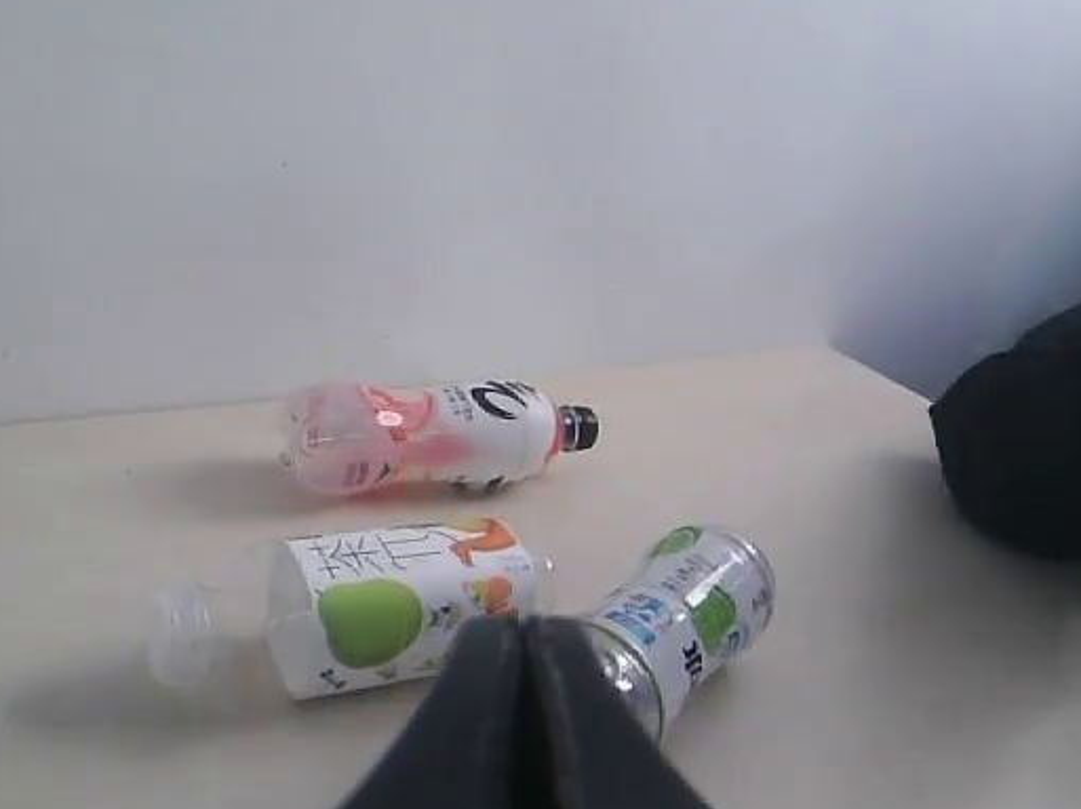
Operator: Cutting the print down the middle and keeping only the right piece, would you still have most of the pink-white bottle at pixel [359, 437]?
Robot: No.
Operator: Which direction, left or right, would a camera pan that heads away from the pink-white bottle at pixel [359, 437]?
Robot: Right.
